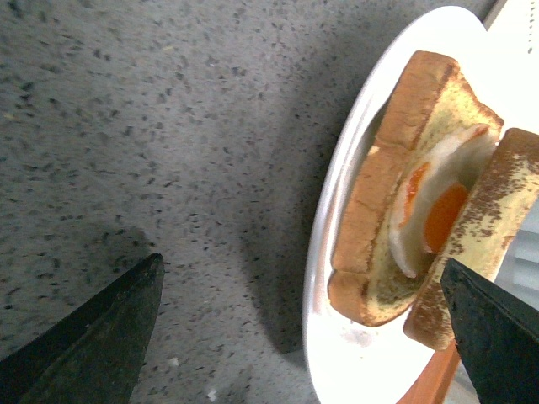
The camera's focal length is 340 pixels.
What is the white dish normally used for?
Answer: Serving food
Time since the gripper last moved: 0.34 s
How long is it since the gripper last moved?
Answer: The gripper last moved 0.34 s ago.
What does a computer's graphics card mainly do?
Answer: It mainly produces the images that are shown on the screen.
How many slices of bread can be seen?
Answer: There are two slices of bread.
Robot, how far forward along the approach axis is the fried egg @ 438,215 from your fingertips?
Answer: The fingertips would draw even with the fried egg @ 438,215 after a forward move of 5.3 cm.
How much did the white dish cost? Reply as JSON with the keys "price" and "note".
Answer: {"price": null, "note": "The photo can't show what the dish cost."}
